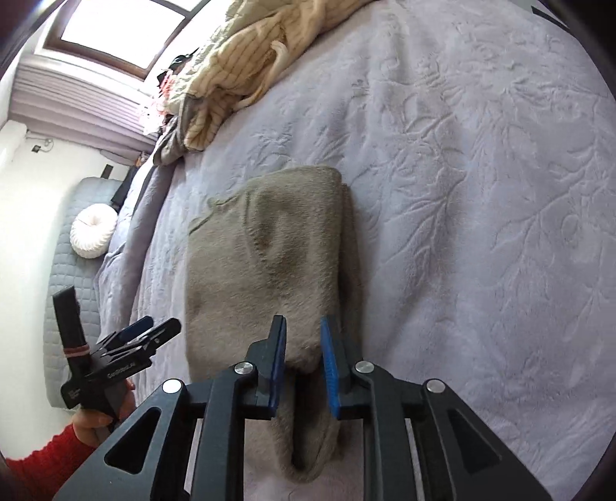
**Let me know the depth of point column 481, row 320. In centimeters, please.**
From where the picture was taken, point column 481, row 320 is about 10.6 centimeters away.

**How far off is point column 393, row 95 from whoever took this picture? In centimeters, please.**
The camera sees point column 393, row 95 at a depth of 17.0 centimeters.

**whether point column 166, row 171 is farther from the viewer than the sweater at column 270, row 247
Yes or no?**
Yes.

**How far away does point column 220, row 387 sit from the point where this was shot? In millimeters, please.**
The estimated depth of point column 220, row 387 from the camera is 67 millimeters.

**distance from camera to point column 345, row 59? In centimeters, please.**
Point column 345, row 59 lies at roughly 21.2 centimeters from the camera.

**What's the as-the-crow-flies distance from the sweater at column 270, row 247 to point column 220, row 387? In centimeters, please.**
As the crow flies, the sweater at column 270, row 247 to point column 220, row 387 is 14.3 centimeters.

